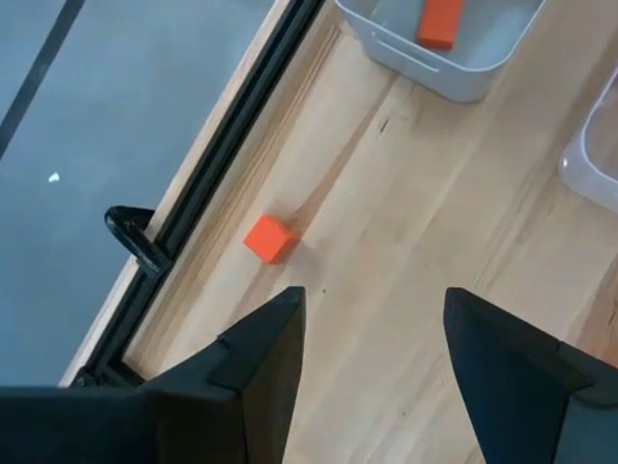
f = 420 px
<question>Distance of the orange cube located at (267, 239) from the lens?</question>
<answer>14.0 inches.</answer>
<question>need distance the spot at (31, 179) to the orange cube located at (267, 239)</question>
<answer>62.6 inches.</answer>
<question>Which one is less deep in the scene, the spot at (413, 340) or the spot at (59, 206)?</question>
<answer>The spot at (413, 340).</answer>
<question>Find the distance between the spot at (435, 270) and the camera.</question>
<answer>13.3 inches.</answer>
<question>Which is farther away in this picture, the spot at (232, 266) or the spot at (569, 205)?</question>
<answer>The spot at (232, 266).</answer>
